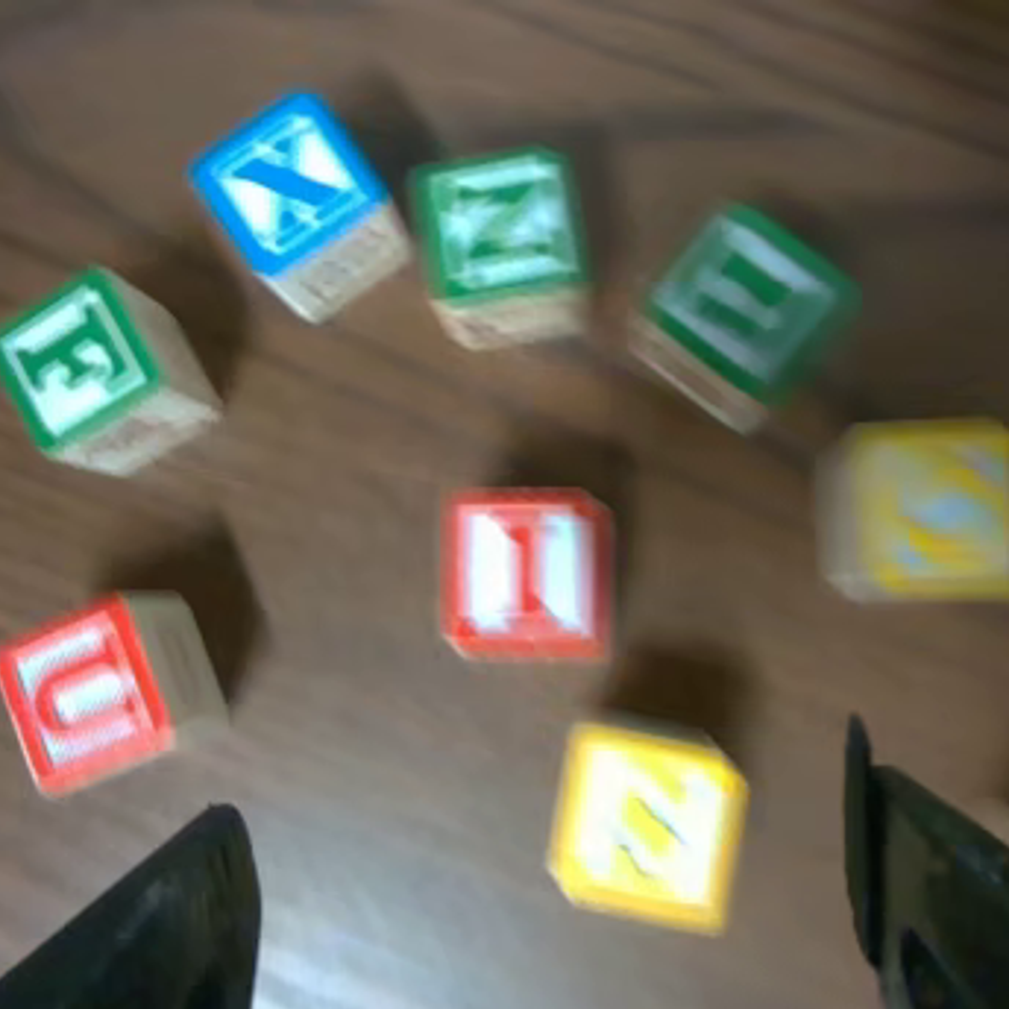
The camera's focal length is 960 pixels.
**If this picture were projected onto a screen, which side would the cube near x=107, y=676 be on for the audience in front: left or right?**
left

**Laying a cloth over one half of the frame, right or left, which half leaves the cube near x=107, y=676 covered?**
left

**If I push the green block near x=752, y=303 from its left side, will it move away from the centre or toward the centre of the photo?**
away from the centre

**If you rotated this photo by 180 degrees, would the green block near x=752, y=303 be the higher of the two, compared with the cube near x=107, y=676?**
no

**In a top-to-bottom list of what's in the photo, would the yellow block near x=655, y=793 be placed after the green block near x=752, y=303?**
yes

